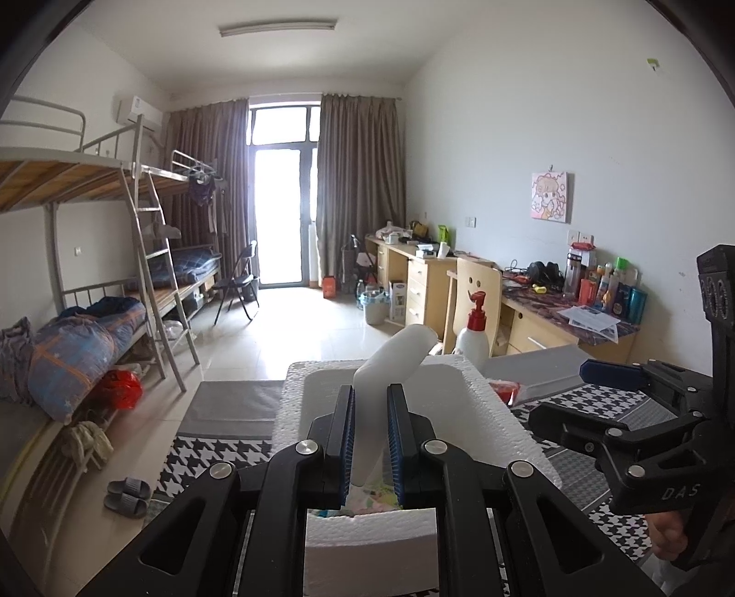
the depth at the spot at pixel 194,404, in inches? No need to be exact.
The spot at pixel 194,404 sits about 16 inches away.
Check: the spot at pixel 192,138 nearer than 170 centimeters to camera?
no
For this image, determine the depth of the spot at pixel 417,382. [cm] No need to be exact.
I'd estimate 26 centimeters.
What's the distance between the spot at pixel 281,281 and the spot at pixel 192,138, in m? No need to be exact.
Looks like 2.46 meters.
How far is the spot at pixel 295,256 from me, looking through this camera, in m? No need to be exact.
The camera is 3.71 meters from the spot at pixel 295,256.
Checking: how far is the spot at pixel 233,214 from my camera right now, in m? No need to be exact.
The depth is 3.11 meters.
